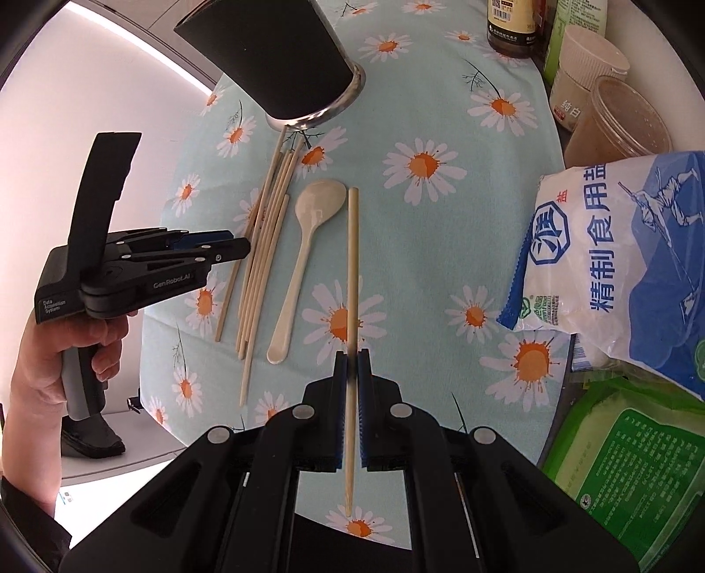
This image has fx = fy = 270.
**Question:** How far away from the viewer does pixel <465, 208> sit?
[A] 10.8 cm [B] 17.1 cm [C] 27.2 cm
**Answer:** B

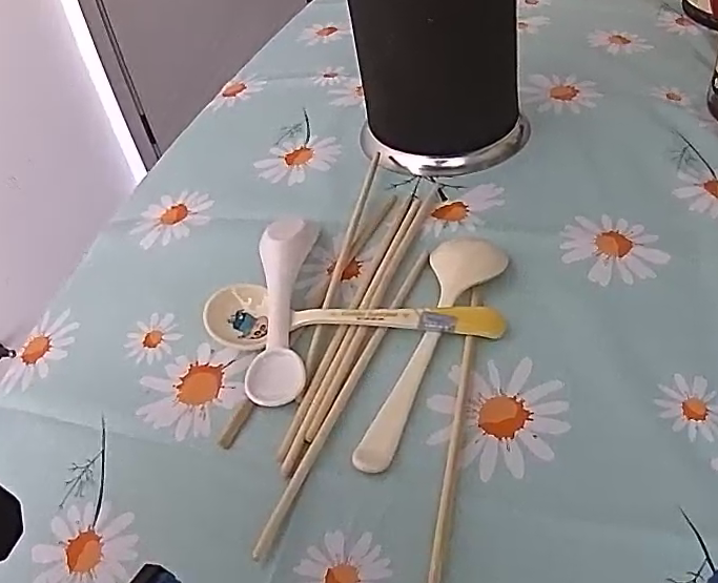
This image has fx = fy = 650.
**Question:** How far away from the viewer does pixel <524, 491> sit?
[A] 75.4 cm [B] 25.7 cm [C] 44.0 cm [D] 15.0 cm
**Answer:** B

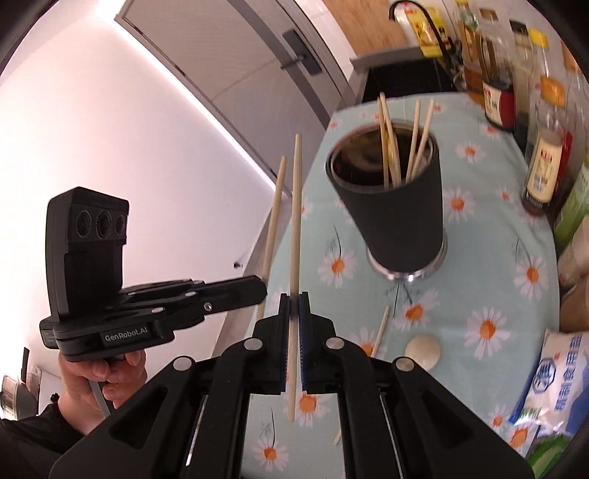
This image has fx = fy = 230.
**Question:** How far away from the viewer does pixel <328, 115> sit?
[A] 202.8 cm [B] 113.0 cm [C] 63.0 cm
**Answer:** B

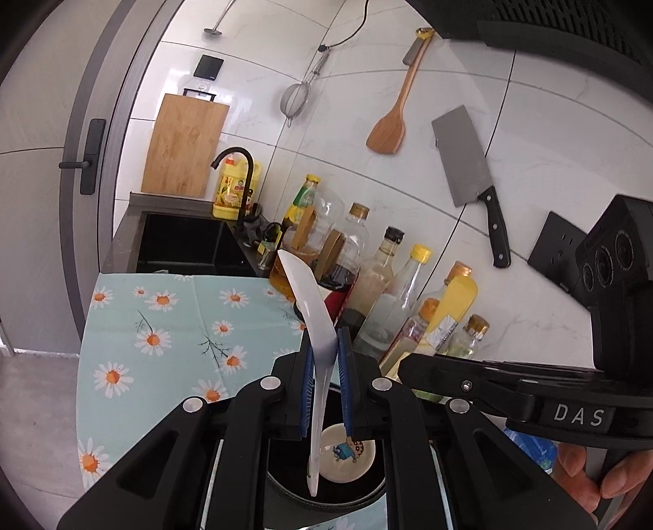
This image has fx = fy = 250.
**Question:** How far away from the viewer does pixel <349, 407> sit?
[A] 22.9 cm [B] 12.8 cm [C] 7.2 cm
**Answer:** C

